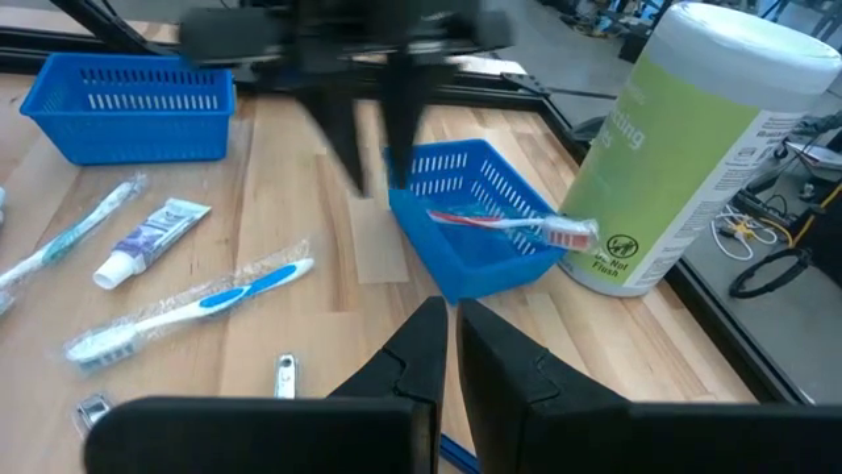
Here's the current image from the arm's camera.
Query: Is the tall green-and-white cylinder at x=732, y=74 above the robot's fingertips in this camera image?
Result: Yes.
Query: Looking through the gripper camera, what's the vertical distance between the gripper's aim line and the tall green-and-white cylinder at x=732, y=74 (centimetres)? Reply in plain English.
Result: 5.9 cm up in the wrist view.
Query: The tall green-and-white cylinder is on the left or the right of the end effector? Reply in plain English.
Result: Should be right.
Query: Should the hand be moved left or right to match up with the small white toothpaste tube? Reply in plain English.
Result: left
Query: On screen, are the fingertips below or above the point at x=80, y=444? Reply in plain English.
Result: The fingertips appear above the point at x=80, y=444 in the picture.
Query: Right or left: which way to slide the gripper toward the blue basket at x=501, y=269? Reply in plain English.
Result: Right.
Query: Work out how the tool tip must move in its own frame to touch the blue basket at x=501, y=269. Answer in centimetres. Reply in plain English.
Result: The gripper should go 4.8 cm right, 6.9 cm down and 17.8 cm forward.
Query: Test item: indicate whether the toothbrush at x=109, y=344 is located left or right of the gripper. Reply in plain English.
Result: Left, that's it.
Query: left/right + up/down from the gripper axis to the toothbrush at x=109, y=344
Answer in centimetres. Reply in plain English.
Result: The sideways and vertical offset from the gripper's axis to the toothbrush at x=109, y=344 is 19.2 cm left and 9.0 cm down.
